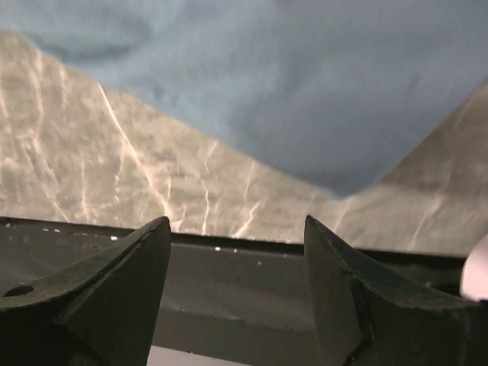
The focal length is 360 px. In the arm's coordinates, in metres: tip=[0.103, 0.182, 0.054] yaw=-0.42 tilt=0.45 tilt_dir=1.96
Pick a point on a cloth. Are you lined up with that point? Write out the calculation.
Cloth: at (322, 68)
Spot straight below the gripper: (268, 174)
Offset right in the picture ≈ 0.021 m
Offset up in the picture ≈ 0.055 m
Picture right, in the arm's axes = (cos(yaw), sin(yaw)) = (cos(-0.42), sin(-0.42)) = (0.913, -0.408)
Picture up, in the arm's axes = (-sin(yaw), cos(yaw)) = (0.408, 0.913)
Move = offset right × picture right + offset up × picture up = 0.021 × (0.913, -0.408) + 0.055 × (0.408, 0.913) = (0.042, 0.042) m
Goal = tip + move = (0.103, 0.182) + (0.042, 0.042) = (0.145, 0.224) m
Distance to move = √(0.042² + 0.042²) = 0.059 m
Lined up (within 0.02 m)? 0.059 ≥ 0.02, so no
